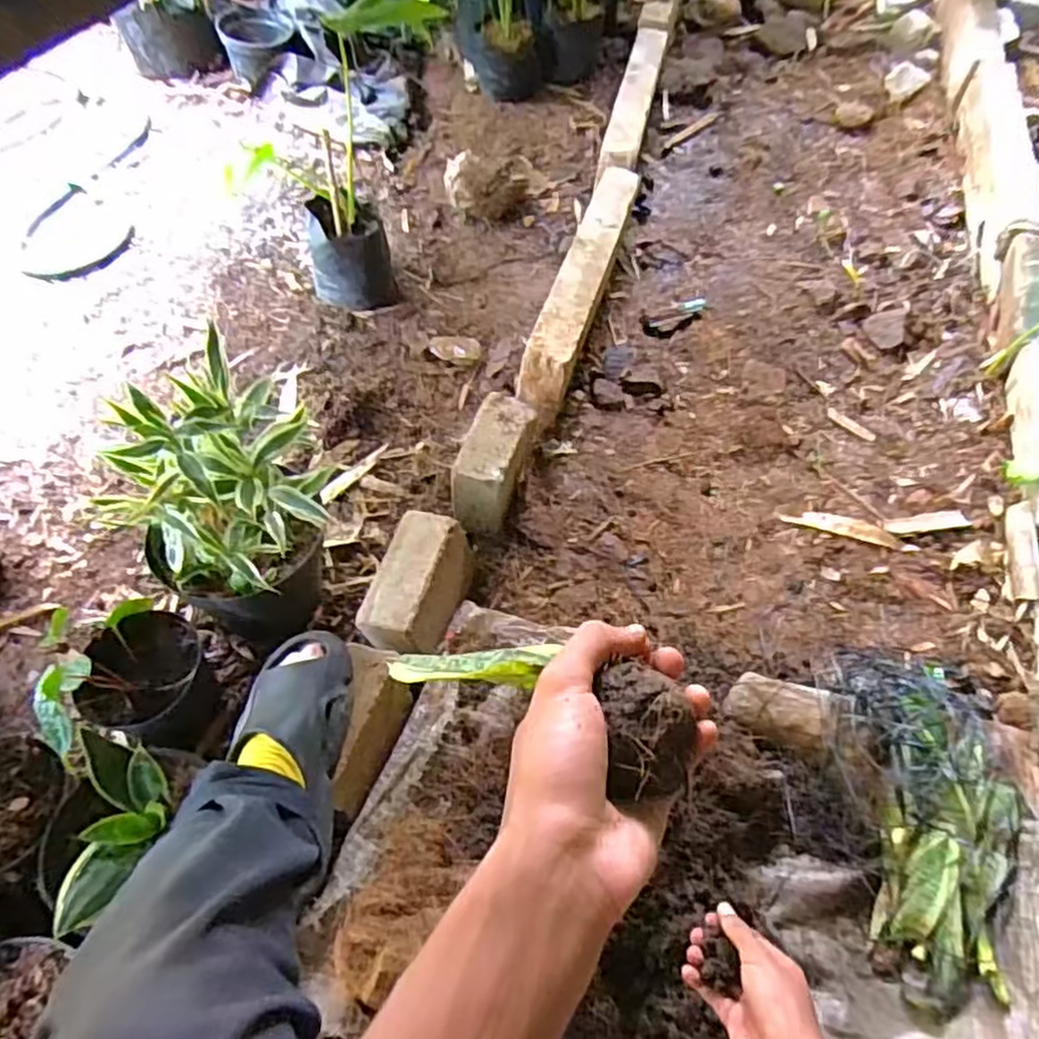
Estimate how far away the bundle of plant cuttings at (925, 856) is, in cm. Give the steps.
Endpoints: (886, 657), (953, 1014)
Real size ~ 43.0 cm
Size in pixels = sqrt((953 - 886)**2 + (1014 - 657)**2) = 363 px
Focal length ~ 710 px
Distance = focal length * real size / size in pixels = 710 * 43.0 / 363 = 84.1 cm
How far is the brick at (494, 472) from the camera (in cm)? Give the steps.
Endpoints: (516, 398), (464, 529)
Real size ~ 21.3 cm
Size in pixels = sqrt((516 - 464)**2 + (529 - 398)**2) = 141 px
Distance = focal length * real size / size in pixels = 710 * 21.3 / 141 = 107.3 cm
